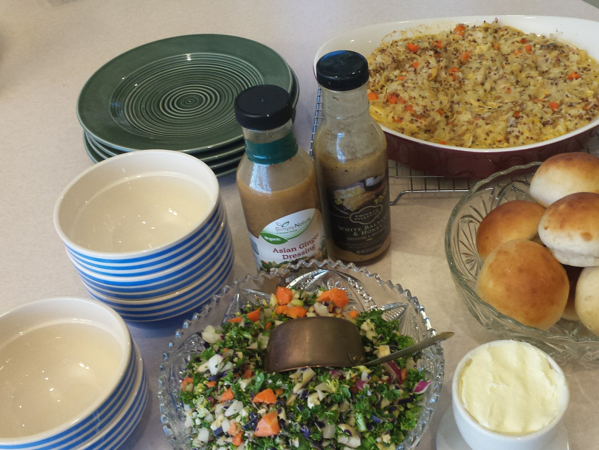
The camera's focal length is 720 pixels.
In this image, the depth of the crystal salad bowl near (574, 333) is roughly 58.1 centimetres.
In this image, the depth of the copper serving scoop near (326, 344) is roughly 51.6 centimetres.
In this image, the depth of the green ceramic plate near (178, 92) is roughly 80.3 centimetres.
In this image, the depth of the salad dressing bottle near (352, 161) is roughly 57.3 centimetres.
